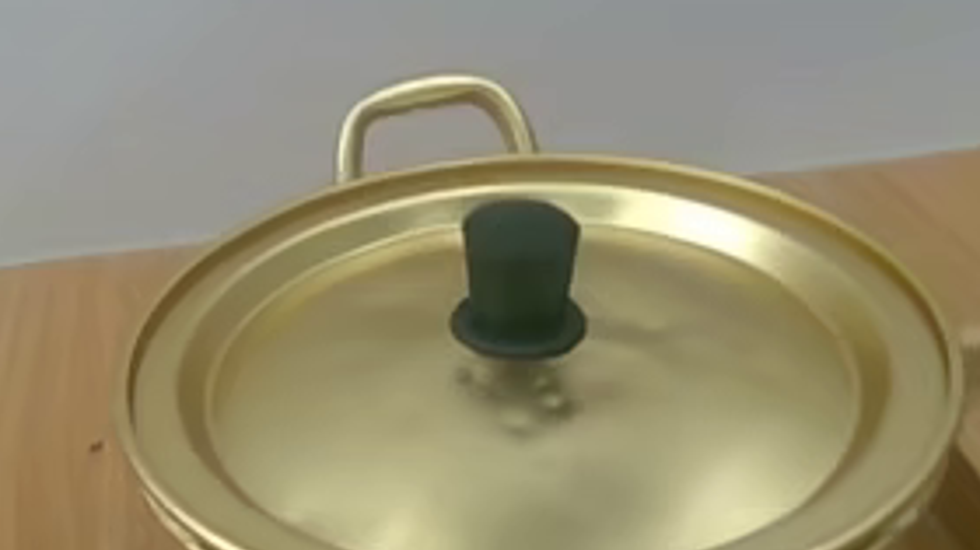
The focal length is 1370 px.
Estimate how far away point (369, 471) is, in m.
0.26
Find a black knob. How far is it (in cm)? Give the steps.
Position in the image: (516, 313)
Endpoints: (519, 201), (519, 359)
Size in pixels = 359 − 201 = 158 px
Physical size ≈ 3.2 cm
Distance = focal length × physical size ÷ size in pixels = 1370 × 3.2 ÷ 158 = 27.7 cm
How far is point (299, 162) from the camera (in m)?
0.48
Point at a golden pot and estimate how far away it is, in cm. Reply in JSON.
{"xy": [568, 429], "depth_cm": 25.8}
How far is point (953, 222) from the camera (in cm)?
46.1
